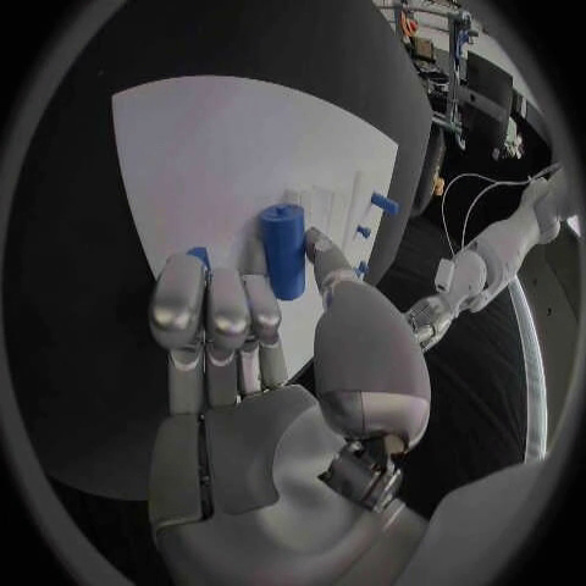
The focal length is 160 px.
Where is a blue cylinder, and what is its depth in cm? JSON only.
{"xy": [281, 226], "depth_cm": 10.1}
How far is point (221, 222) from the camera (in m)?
0.098
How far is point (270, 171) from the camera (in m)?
0.103
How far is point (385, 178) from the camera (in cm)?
22.4
